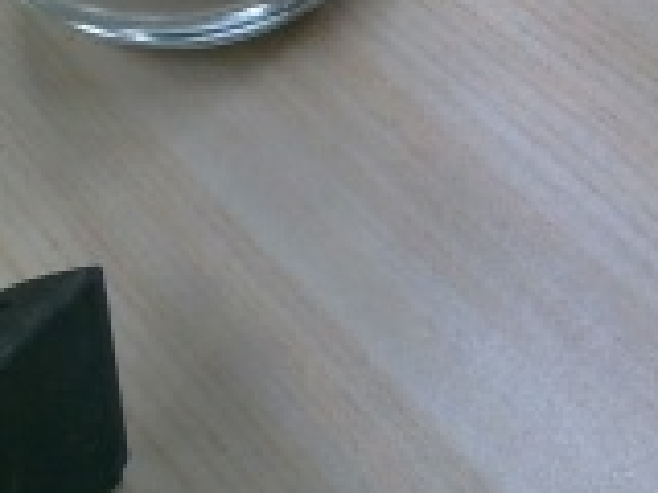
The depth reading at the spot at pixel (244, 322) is 10.6 cm.
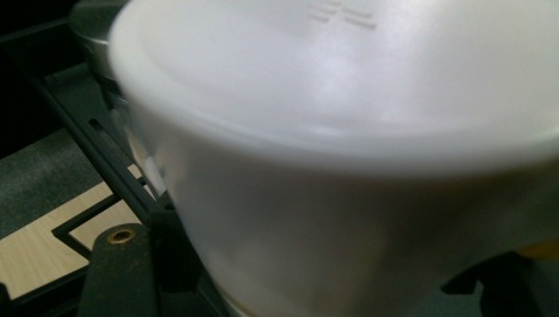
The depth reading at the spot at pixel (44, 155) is 132.1 cm.
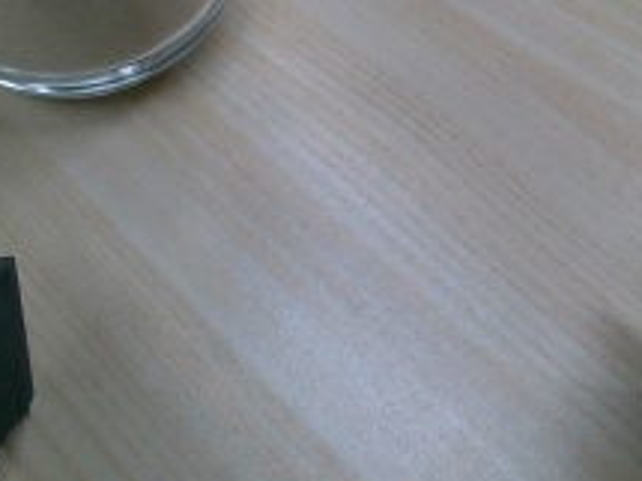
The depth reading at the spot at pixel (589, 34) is 10.3 cm.
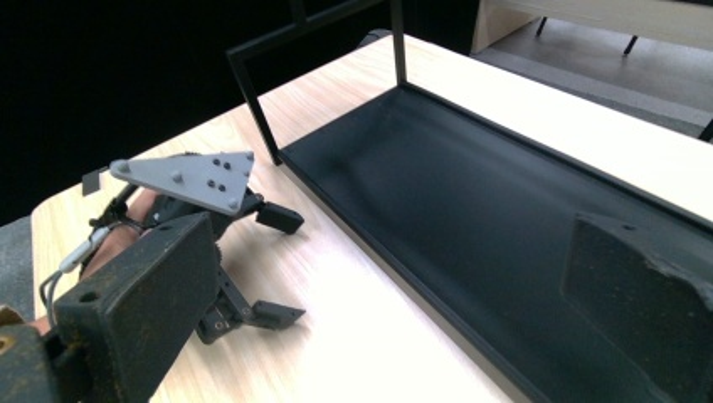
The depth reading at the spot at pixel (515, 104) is 40.9 cm.
